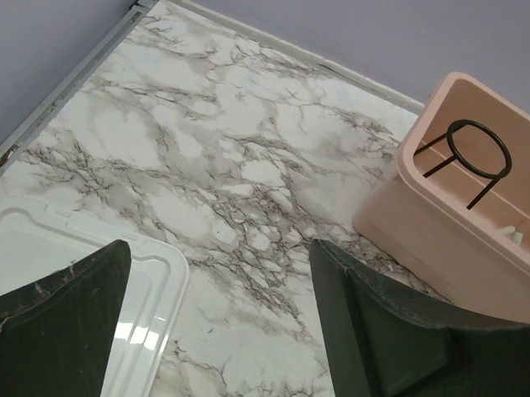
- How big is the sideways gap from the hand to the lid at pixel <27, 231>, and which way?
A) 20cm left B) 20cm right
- A) 20cm left
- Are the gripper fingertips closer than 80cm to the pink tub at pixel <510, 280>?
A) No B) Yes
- B) Yes
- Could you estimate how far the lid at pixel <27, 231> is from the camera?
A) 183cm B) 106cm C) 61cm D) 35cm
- D) 35cm
